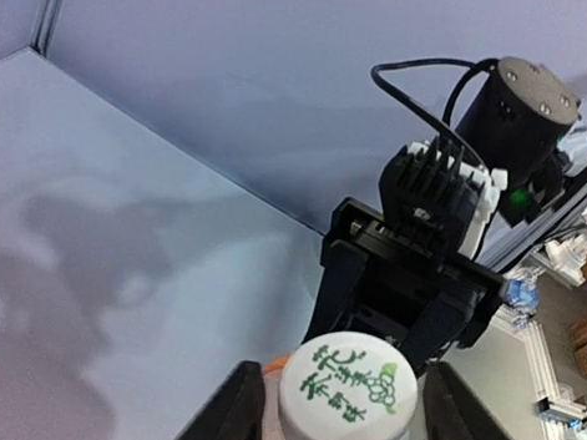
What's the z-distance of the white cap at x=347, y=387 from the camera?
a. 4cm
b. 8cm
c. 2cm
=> b
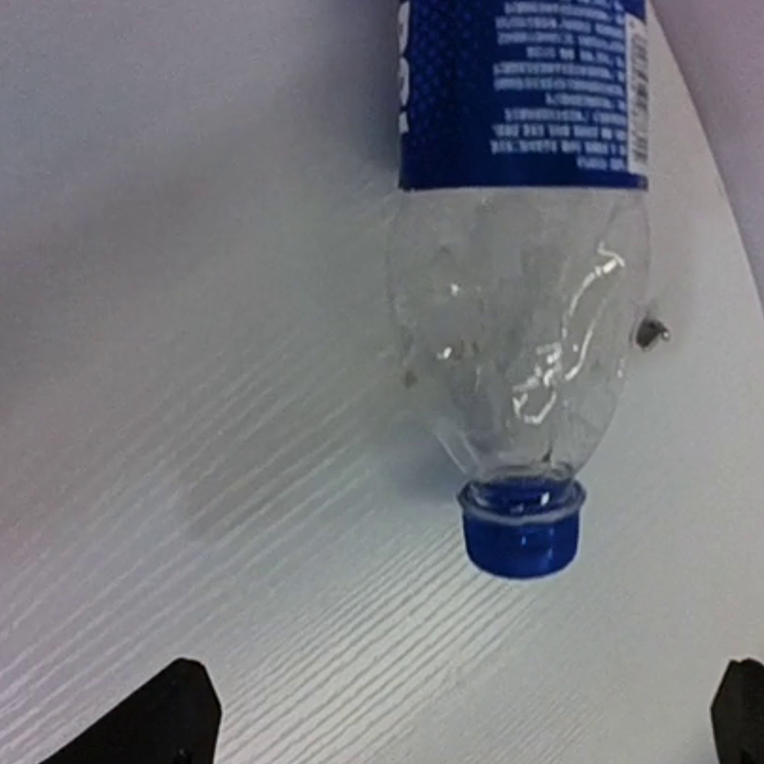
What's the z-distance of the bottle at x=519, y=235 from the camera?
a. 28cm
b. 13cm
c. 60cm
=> b
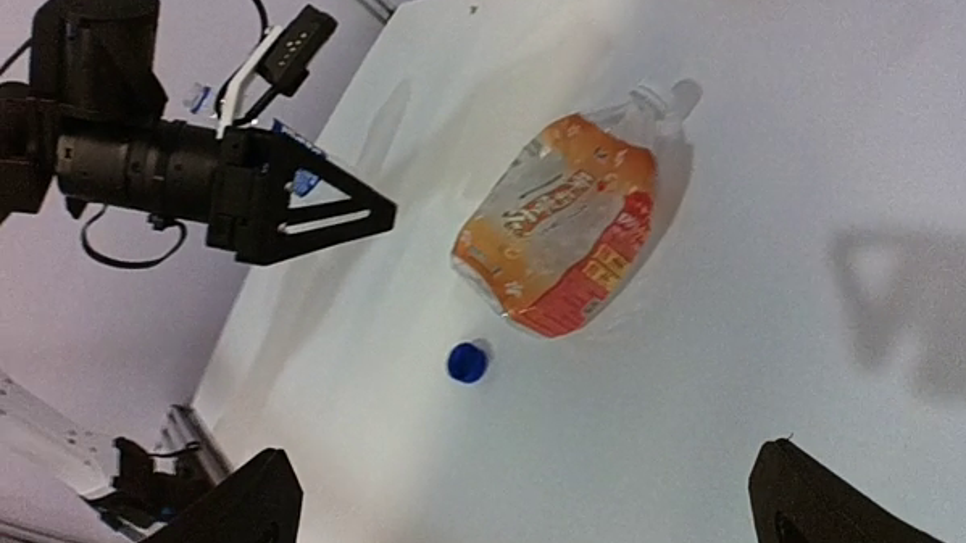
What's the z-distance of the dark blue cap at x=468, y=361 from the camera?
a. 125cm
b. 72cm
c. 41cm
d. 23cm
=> c
